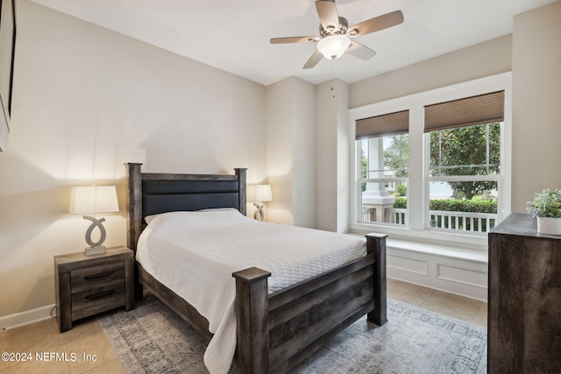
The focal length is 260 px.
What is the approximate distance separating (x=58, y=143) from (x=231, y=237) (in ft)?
6.33

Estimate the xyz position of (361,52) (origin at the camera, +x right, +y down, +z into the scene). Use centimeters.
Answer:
(77, -128, 249)

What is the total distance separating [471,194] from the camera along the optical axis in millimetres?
3365

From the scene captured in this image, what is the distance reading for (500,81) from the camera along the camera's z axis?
118 inches

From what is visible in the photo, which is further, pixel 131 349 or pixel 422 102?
pixel 422 102

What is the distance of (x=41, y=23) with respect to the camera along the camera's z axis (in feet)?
8.11

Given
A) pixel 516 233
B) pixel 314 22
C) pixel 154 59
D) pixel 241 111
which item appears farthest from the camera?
pixel 241 111

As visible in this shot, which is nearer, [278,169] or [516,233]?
[516,233]

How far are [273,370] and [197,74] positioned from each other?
3.51 metres

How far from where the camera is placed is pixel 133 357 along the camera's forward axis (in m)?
1.89

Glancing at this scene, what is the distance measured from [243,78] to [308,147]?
1508 millimetres

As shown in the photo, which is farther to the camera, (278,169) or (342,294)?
(278,169)

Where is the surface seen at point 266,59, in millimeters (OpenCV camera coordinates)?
(-181, -1705, 3514)

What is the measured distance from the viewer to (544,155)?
2.42m

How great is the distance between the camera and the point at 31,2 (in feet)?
7.95

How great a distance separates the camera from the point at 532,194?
8.16 feet

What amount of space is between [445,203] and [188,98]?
3.74 metres

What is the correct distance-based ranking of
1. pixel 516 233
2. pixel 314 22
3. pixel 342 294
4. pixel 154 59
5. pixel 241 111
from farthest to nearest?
1. pixel 241 111
2. pixel 154 59
3. pixel 314 22
4. pixel 342 294
5. pixel 516 233

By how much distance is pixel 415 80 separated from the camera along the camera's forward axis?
144 inches

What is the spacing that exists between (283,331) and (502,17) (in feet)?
11.6

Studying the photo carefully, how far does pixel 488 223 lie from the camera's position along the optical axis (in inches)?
127

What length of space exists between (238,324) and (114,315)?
183 centimetres

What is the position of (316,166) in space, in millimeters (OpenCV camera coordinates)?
(617, -342, 4473)
